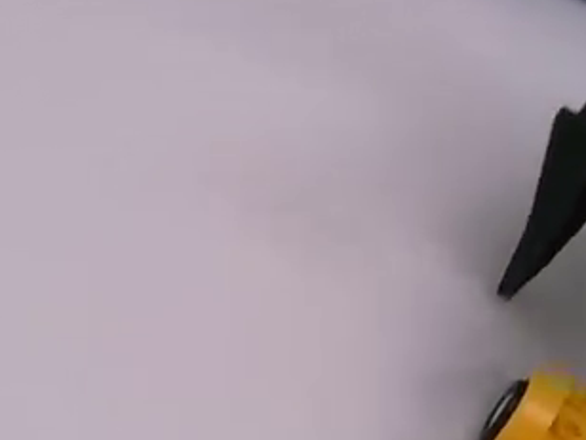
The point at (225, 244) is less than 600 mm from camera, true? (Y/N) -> Y.
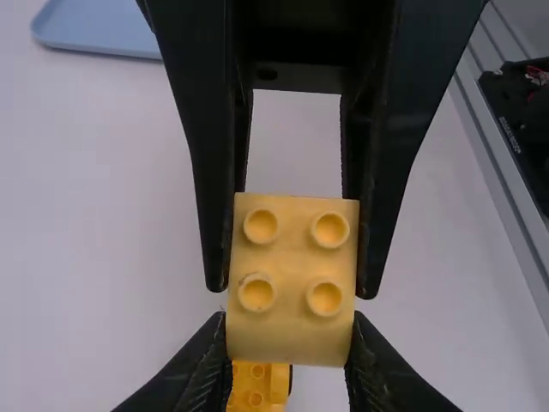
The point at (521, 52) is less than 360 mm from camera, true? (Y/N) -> N.
